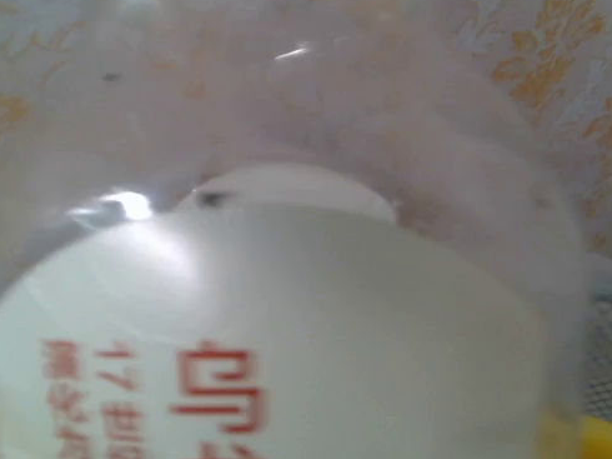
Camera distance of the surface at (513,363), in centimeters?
around 5.6 centimeters
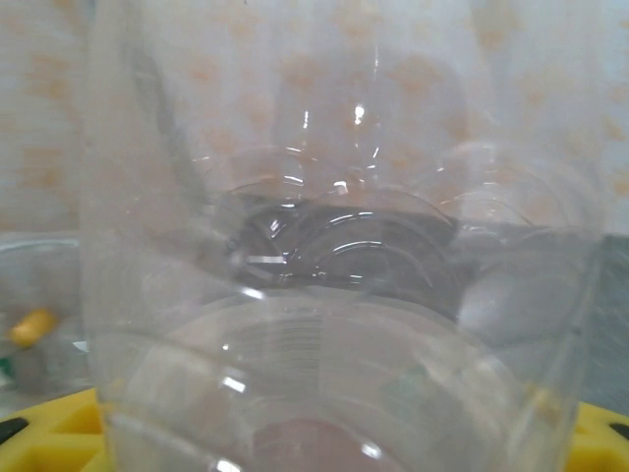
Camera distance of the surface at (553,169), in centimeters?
around 49.4 centimeters
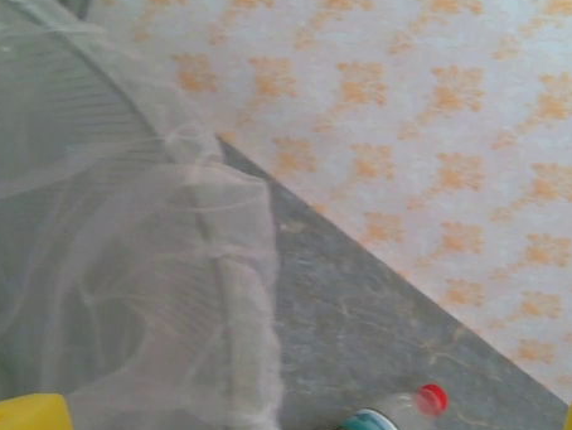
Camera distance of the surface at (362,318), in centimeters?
around 56.6 centimeters
